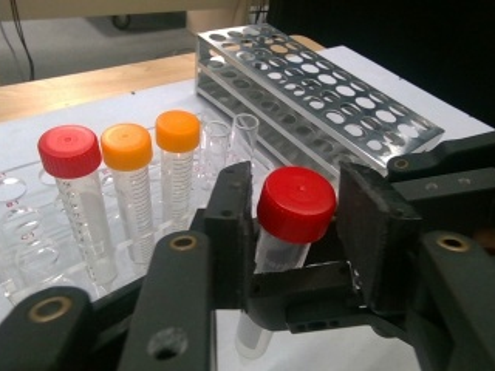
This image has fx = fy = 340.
width check, the orange cap at [126, 139] vs 3 centimeters: is it wider
(Y/N)
N.
Grasp planning: width of the red cap at [296, 204] (centimeters)? Tell me briefly.
Around 2.2 centimeters, I'd say.
What's the depth of the metal perforated rack at [337, 119] in this frame (centimeters)? Tell me briefly.
Approximately 27.3 centimeters.
